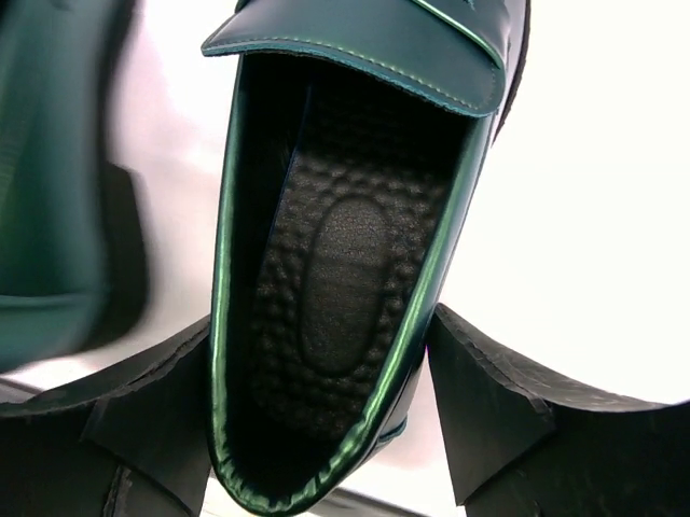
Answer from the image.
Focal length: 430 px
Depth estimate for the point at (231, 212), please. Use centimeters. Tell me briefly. Somewhere near 11.3 centimeters.
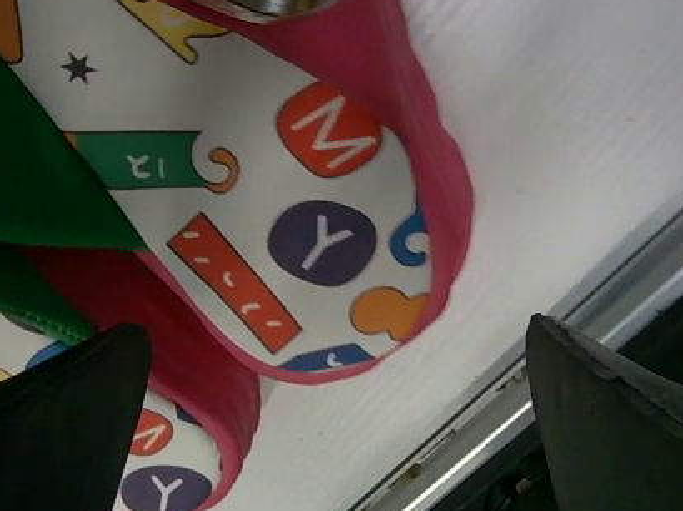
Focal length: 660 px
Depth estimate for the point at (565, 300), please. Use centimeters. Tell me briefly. Somewhere near 23.4 centimeters.
